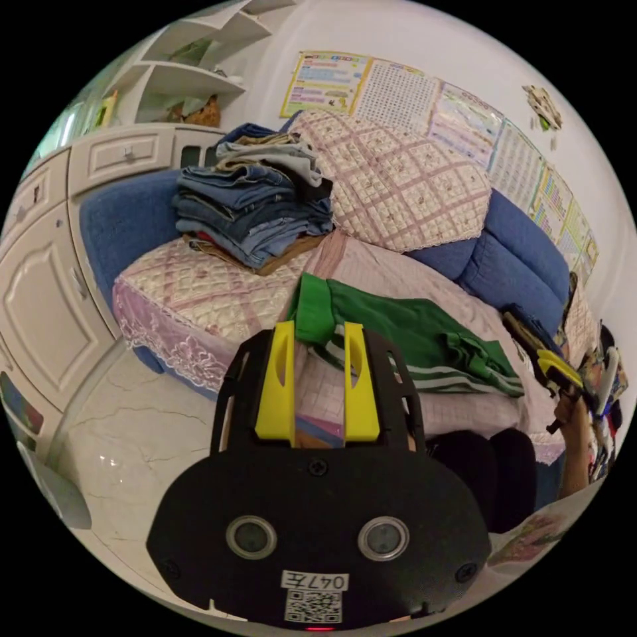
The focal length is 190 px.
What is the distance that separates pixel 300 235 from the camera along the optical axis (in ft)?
2.354

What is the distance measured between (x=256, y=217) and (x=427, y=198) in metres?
0.851

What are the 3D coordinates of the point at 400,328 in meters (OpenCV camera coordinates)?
(0.212, 0.008, 0.464)

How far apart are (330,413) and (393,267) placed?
2.362 ft

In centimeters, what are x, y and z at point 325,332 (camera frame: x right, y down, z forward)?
(1.0, 1.0, 30.4)

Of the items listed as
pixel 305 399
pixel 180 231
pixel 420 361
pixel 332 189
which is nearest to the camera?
pixel 305 399

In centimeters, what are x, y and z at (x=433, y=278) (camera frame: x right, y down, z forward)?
(59.2, -24.5, 85.0)

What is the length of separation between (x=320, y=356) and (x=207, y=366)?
0.243 meters

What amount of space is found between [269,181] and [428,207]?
793mm

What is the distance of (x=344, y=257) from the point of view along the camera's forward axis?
2.364 feet

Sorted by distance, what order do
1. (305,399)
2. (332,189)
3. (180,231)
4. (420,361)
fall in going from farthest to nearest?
(332,189)
(180,231)
(420,361)
(305,399)

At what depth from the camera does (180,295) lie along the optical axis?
1.287ft

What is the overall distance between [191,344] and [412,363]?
486 mm

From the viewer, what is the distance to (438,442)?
31.9 centimetres

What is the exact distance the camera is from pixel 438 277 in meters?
0.892

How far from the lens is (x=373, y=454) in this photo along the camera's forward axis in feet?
0.164

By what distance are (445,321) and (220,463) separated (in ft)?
2.179

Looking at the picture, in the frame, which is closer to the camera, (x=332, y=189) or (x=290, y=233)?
(x=290, y=233)

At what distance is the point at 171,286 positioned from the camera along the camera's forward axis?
15.75 inches

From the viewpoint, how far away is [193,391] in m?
0.841

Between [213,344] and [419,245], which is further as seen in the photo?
[419,245]

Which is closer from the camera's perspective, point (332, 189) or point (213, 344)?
point (213, 344)

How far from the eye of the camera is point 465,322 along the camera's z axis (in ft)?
2.093
